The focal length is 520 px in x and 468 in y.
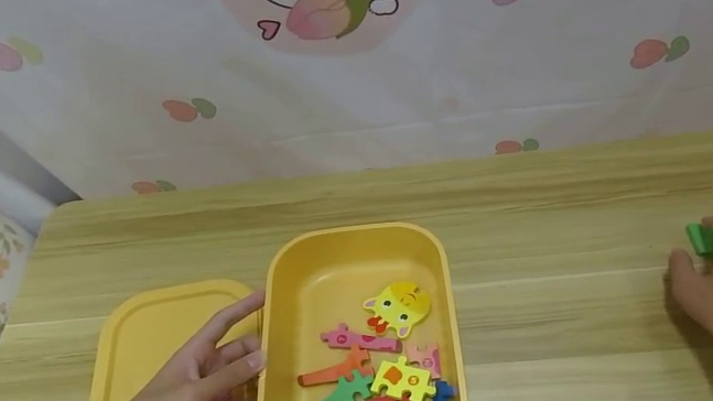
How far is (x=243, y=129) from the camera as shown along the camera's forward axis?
561 mm

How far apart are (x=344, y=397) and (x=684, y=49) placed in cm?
46.5

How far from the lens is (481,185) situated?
0.570m

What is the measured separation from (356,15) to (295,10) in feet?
0.162

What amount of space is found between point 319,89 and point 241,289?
233 mm

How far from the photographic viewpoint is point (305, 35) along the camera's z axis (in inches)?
18.60

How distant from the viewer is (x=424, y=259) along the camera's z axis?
49.8cm

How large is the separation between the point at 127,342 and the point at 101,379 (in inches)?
1.72

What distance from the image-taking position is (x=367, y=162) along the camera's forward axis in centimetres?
61.1

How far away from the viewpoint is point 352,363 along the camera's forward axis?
44.8 centimetres

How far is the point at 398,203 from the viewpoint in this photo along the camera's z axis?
22.38 inches

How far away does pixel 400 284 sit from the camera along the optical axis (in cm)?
49.6

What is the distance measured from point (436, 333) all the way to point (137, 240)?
362 mm

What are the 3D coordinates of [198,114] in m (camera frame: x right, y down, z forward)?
(-0.154, -0.091, 0.537)

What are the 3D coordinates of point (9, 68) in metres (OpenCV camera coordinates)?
(-0.299, -0.123, 0.491)

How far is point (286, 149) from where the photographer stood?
0.589m

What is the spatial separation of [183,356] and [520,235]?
13.47 inches

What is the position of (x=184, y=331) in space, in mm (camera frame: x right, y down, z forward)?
(-169, 144, 507)
